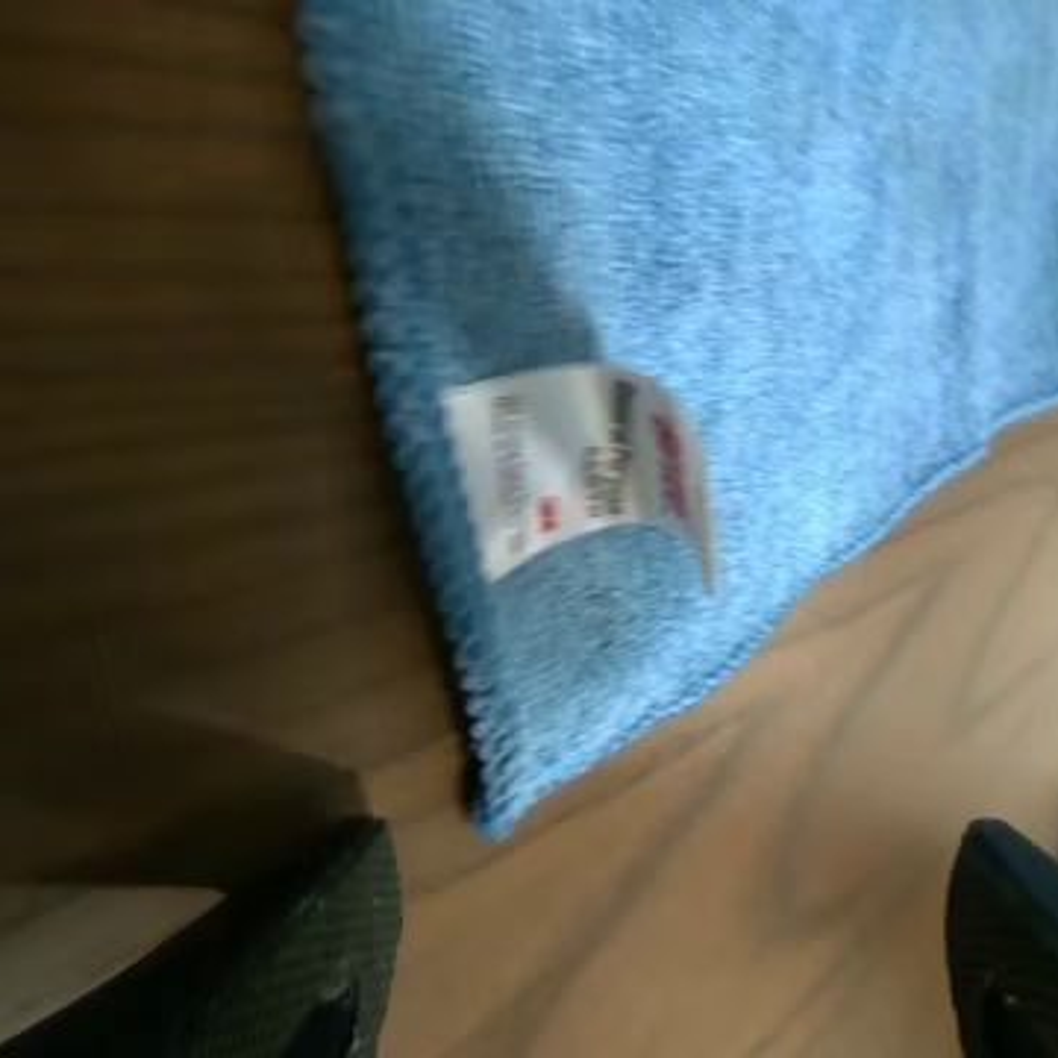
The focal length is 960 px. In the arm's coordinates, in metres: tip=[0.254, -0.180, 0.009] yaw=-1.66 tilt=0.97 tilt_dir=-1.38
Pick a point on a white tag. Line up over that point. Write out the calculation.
White tag: at (574, 436)
Going straight down, the gripper lands at: (500, 803)
Offset right in the picture ≈ 0.011 m
Offset up in the picture ≈ 0.040 m
Picture right, in the arm's axes = (cos(yaw), sin(yaw)) = (cos(-1.66), sin(-1.66)) = (-0.089, -0.996)
Picture up, in the arm's axes = (-sin(yaw), cos(yaw)) = (0.996, -0.089)
Move = offset right × picture right + offset up × picture up = 0.011 × (-0.089, -0.996) + 0.040 × (0.996, -0.089) = (0.039, -0.015) m
New position = tip + move = (0.254, -0.180) + (0.039, -0.015) = (0.293, -0.195) m
Length of the move = √(0.039² + (-0.015)²) = 0.042 m
Lined up before the move (within 0.02 m)? 0.042 ≥ 0.02, so no
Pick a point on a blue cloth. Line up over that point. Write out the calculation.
Blue cloth: at (906, 218)
Going straight down, the gripper lands at: (500, 803)
Offset right in the picture ≈ 0.101 m
Offset up in the picture ≈ 0.070 m
Picture right, in the arm's axes = (cos(yaw), sin(yaw)) = (cos(-1.66), sin(-1.66)) = (-0.089, -0.996)
Picture up, in the arm's axes = (-sin(yaw), cos(yaw)) = (0.996, -0.089)
Move = offset right × picture right + offset up × picture up = 0.101 × (-0.089, -0.996) + 0.070 × (0.996, -0.089) = (0.061, -0.107) m
New position = tip + move = (0.254, -0.180) + (0.061, -0.107) = (0.315, -0.287) m
Length of the move = √(0.061² + (-0.107)²) = 0.123 m
Lined up before the move (within 0.02 m)? 0.123 ≥ 0.02, so no
